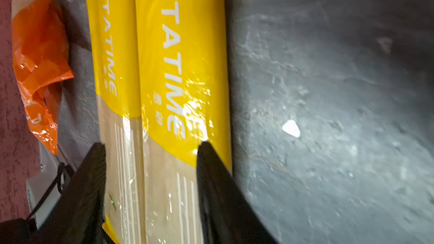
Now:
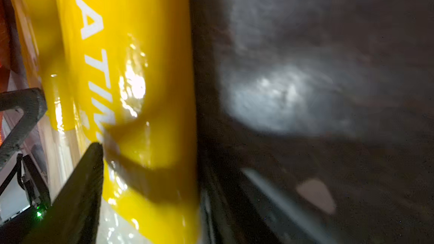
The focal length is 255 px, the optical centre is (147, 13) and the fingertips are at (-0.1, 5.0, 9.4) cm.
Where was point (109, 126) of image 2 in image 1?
[178, 98]
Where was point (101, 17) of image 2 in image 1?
[179, 35]
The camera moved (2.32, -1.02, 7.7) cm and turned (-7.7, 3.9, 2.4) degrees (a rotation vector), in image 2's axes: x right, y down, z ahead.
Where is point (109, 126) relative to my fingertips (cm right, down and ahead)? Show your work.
Same point in image 1: (178, 98)
Lens distortion: small
Without the rotation = (178, 98) rotated by (7.7, -3.9, -2.4) degrees = (162, 60)
Parallax in y = 60 - 126 = -66 px
Pixels from centre = 60 - 13 = 47 px
Depth = (focal length * move down - pixels from centre * move ahead) / parallax = (255 * (-1.02) - 47 * 7.7) / (-66) = (-260.1 - 361.9) / (-66) = -622 / (-66) = 9.4 cm
Right of the camera ≈ -1.4 cm
Down from the camera ≈ 3.9 cm
Offset = (right, down, depth) - fingertips = (-1.4, 3.9, 9.4) - (-0.1, 5.0, 9.4) = (-1.3, -1.1, 0.0) cm
If I closed now, would that point be between the fingertips? maybe
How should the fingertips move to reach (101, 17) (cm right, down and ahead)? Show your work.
Same point in image 1: (179, 35)
Lens distortion: small
Without the rotation = (179, 35) rotated by (7.7, -3.9, -2.4) degrees = (162, 0)
Parallax in x = 162 - 101 = 61 px
Pixels from centre = 162 - 147 = 15 px
Depth = (focal length * move right - pixels from centre * move ahead) / parallax = (255 * 2.32 - 15 * 7.7) / 61 = (591.6 - 115.5) / 61 = 476.1 / 61 = 7.8 cm
Right of the camera = (x - centre x) * depth / focal length = (101 - 147) * 7.8 / 255 = -1.4 cm
Down from the camera = (y - centre y) * depth / focal length = (17 - 13) * 7.8 / 255 = 0.1 cm
Offset = (right, down, depth) - fingertips = (-1.4, 0.1, 7.8) - (-0.1, 5.0, 9.4) = (-1.3, -4.9, -1.6) cm
If I closed now, would that point be between the fingertips? no
